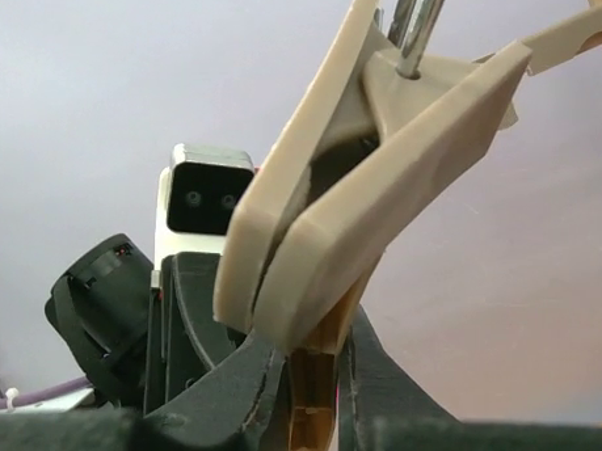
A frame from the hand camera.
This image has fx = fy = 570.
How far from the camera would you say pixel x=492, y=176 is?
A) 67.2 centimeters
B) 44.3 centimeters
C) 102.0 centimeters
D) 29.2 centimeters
A
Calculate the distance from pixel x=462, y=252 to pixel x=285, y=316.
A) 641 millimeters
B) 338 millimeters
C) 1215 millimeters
A
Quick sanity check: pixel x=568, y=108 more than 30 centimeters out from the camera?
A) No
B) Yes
B
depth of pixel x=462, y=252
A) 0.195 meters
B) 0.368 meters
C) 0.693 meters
C
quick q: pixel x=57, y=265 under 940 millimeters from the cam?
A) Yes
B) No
A
